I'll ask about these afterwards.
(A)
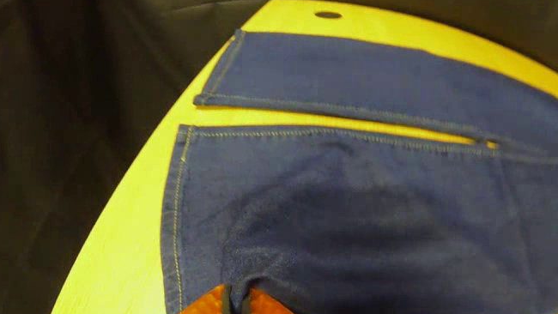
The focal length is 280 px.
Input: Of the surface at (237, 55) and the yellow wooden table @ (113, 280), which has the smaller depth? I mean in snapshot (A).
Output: Should be the yellow wooden table @ (113, 280).
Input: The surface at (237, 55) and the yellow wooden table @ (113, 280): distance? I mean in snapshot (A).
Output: Close to 28.8 centimetres.
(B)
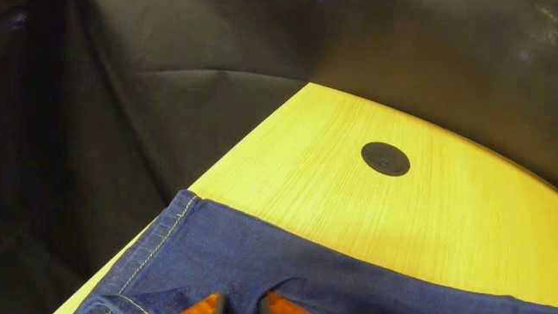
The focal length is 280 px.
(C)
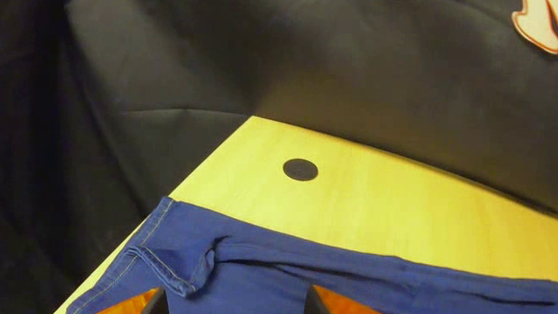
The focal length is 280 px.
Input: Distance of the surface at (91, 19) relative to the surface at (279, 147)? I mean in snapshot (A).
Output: roughly 55.6 centimetres
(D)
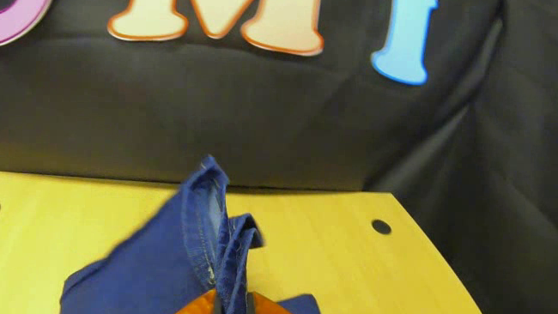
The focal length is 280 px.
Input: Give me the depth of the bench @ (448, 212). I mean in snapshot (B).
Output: That's 20.6 centimetres.
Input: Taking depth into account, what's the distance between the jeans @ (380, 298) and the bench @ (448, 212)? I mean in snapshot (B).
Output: Around 11.9 centimetres.
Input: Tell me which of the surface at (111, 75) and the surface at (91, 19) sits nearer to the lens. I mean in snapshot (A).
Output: The surface at (91, 19) is closest.
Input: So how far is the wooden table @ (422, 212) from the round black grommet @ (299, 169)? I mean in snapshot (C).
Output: 20.8 centimetres or so.
